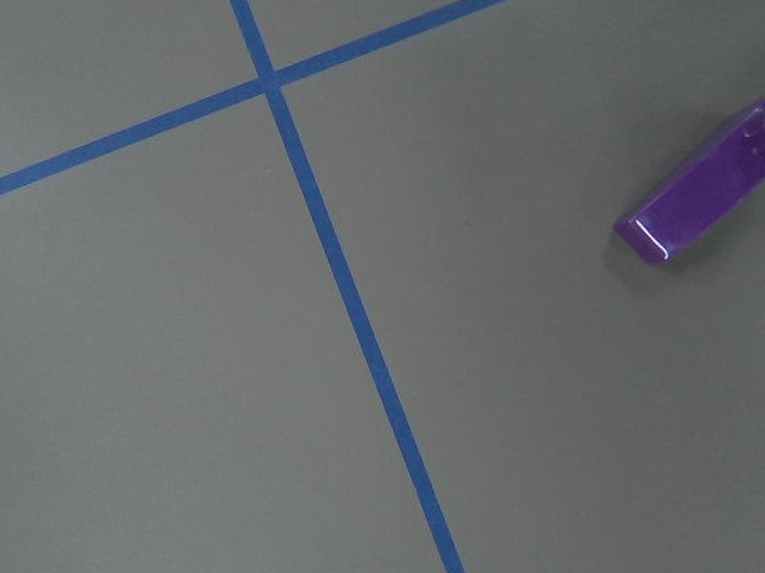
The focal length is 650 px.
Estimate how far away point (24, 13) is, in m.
0.39
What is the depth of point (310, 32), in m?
0.39
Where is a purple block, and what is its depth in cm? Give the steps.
Pixel: (726, 167)
Edges: (686, 161), (729, 208)
Span in pixels = √((729 - 686)² + (208 - 161)²) = 64 px
Real span ≈ 3.4 cm
Distance = focal length · real span / span in pixels = 650 · 3.4 / 64 = 34.5 cm
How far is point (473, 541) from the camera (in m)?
0.37
